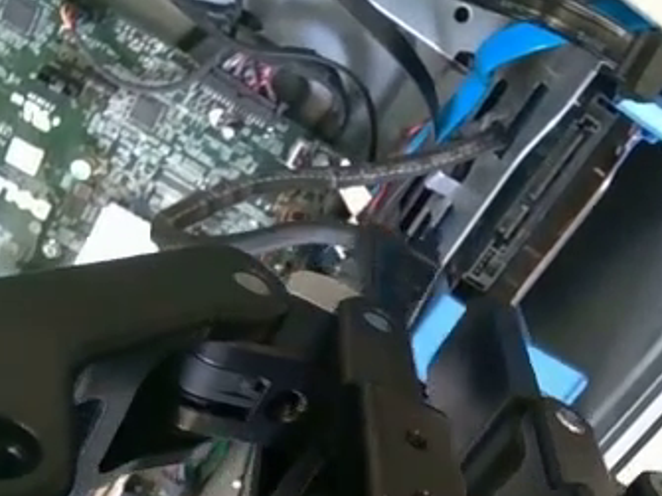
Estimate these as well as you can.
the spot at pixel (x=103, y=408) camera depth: 95 mm.
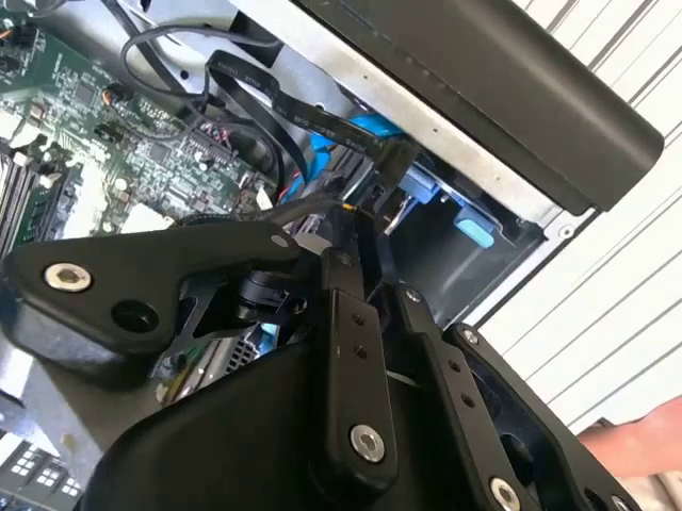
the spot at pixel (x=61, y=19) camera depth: 275 mm.
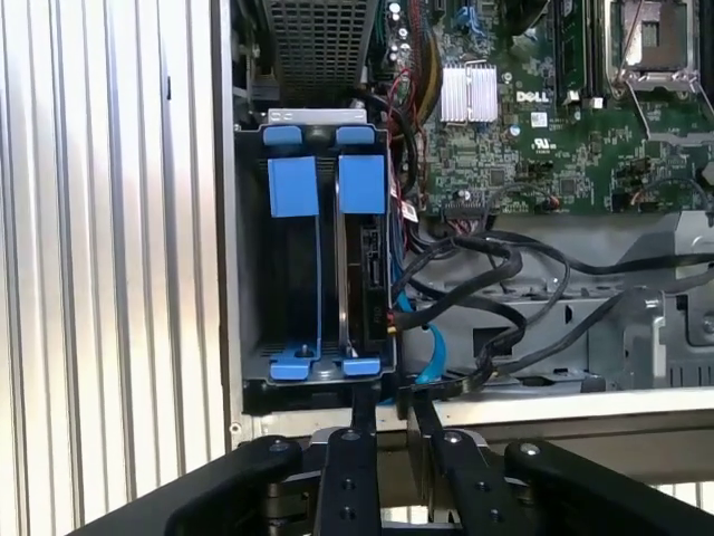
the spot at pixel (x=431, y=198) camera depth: 339 mm.
